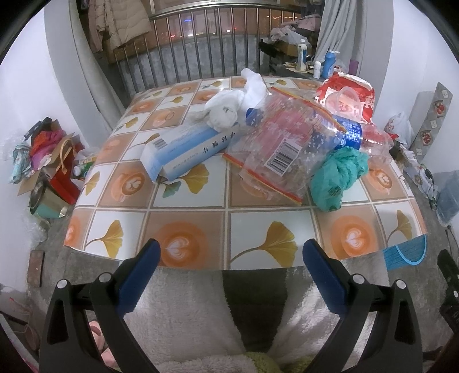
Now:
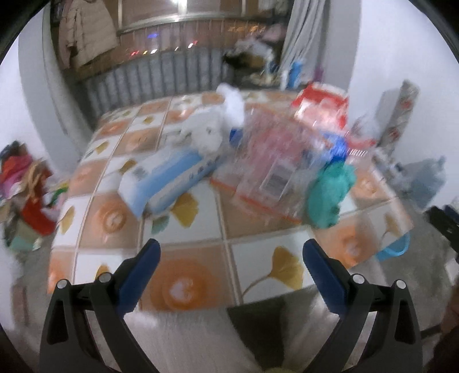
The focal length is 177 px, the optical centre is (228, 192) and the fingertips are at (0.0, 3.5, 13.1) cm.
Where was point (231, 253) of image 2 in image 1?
[229, 221]
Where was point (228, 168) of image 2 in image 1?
[240, 144]
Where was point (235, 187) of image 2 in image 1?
[243, 161]
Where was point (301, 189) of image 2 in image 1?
[306, 169]
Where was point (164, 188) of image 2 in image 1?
[178, 157]
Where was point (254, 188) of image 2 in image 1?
[260, 163]
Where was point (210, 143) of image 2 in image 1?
[224, 120]
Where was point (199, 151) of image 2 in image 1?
[214, 127]
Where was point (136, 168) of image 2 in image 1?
[157, 140]
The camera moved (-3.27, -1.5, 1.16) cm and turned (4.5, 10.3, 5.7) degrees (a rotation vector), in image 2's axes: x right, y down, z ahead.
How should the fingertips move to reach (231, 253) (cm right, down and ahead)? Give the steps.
Match in image 1: (229, 221)
Lens distortion: small
With the camera's turn undone = (229, 221) rotated by (-4.5, -10.3, -5.7) degrees = (200, 237)
Shift in x = 200 − 231 = -31 px
Pixels from centre = 200 − 228 = -28 px
Depth = (focal length × move right − pixels from centre × move ahead) / shift = (177 × (-3.27) − (-28) × 1.16) / (-31) = (-578.79 − (-32.48)) / (-31) = -546.31 / (-31) = 17.6 cm
Right of the camera ≈ 0.3 cm
Down from the camera ≈ 6.3 cm
From the fingertips = (right, down, depth) − fingertips = (0.3, 6.3, 17.6) − (0.0, 3.5, 13.1) = (0.3, 2.8, 4.5) cm
Between the fingers? no
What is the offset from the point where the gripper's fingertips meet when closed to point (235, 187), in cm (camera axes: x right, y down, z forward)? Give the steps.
Match in image 1: (243, 161)
Lens distortion: small
With the camera's turn undone = (243, 161) rotated by (-4.5, -10.3, -5.7) degrees = (209, 175)
Shift in x = 209 − 235 = -26 px
Pixels from centre = 209 − 228 = -19 px
Depth = (focal length × move right − pixels from centre × move ahead) / shift = (177 × (-3.27) − (-19) × 1.16) / (-26) = (-578.79 − (-22.04)) / (-26) = -556.75 / (-26) = 21.4 cm
Right of the camera = (x − centre x) × depth / focal length = (235 − 228) × 21.4 / 177 = 0.8 cm
Down from the camera = (y − centre y) × depth / focal length = (187 − 192) × 21.4 / 177 = -0.6 cm
From the fingertips = (right, down, depth) − fingertips = (0.8, -0.6, 21.4) − (0.0, 3.5, 13.1) = (0.8, -4.1, 8.3) cm
Between the fingers? no
